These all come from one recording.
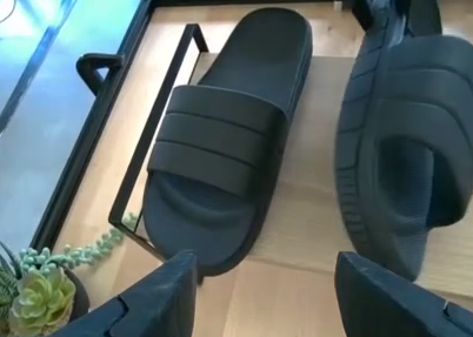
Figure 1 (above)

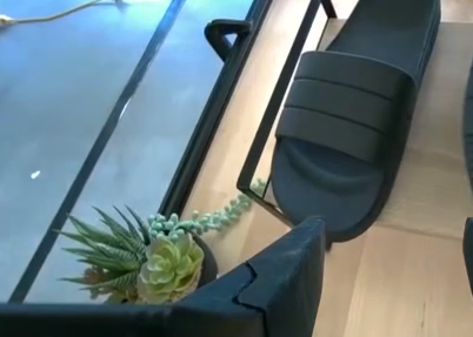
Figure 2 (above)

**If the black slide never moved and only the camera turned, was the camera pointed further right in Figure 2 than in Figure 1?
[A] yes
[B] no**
[B]

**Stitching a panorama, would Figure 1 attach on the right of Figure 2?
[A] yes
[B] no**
[A]

